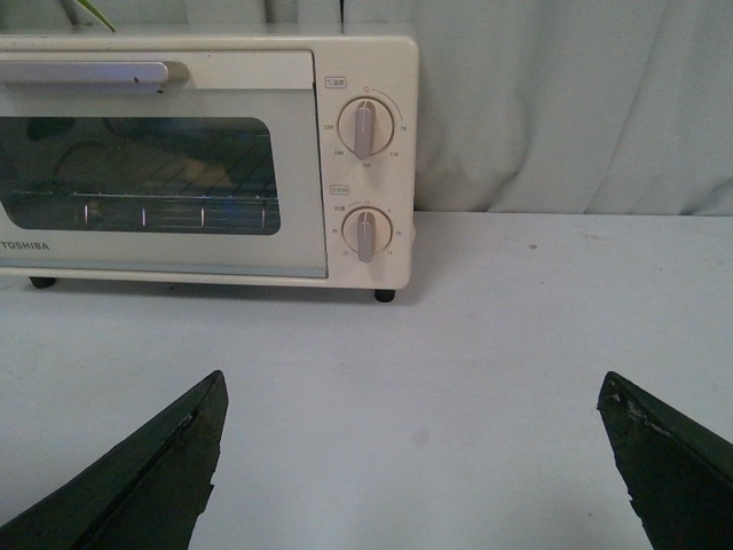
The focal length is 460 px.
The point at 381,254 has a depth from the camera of 34.0 cm.
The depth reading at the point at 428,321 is 37.5 cm.
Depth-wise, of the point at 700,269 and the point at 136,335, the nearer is the point at 136,335.
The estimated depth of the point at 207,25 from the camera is 37.6 cm.
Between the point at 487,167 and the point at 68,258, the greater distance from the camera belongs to the point at 487,167.
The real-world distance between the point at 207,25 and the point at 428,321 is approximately 30.6 cm.
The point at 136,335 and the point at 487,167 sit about 39.2 cm from each other.
